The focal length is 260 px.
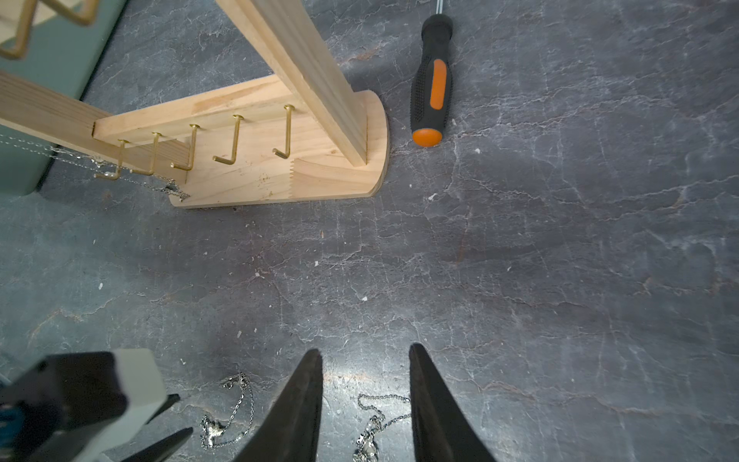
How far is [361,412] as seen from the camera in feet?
0.662

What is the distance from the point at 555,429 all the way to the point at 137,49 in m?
0.615

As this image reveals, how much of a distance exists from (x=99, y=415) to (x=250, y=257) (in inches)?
5.85

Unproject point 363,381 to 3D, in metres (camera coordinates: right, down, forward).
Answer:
(0.000, 0.117, 0.205)

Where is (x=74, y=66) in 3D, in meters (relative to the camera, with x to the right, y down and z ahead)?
(-0.423, -0.213, 0.376)

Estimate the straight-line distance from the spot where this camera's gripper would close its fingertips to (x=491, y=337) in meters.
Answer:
0.127

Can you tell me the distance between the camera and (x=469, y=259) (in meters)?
0.194

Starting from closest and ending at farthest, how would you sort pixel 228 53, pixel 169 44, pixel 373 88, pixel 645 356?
pixel 645 356 < pixel 373 88 < pixel 228 53 < pixel 169 44

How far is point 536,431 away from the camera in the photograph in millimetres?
166

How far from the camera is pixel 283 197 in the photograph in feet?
0.796

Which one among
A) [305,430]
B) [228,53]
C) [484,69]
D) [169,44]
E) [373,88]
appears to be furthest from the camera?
[169,44]

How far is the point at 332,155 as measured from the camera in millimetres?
233

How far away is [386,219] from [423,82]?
0.335 feet

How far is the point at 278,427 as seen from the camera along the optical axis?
0.211 feet

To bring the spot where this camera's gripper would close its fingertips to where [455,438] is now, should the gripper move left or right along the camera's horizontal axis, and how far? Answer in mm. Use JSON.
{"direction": "right", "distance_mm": 21}

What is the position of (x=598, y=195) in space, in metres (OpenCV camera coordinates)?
(0.159, -0.018, 0.174)

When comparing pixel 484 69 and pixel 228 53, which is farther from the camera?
pixel 228 53

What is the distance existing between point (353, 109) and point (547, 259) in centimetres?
17.0

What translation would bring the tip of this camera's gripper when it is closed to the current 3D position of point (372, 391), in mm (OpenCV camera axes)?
(6, 72, 107)

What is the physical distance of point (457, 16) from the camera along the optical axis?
8.89 inches

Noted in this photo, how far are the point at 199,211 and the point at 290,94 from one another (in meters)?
0.203

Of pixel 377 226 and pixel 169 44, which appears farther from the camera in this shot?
pixel 169 44

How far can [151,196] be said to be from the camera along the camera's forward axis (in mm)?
319

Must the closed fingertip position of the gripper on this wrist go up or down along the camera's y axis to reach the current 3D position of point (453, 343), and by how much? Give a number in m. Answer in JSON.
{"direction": "down", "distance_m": 0.031}

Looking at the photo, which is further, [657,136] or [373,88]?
[373,88]

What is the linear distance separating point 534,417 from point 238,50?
0.428 metres

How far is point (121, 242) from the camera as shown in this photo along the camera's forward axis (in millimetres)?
323
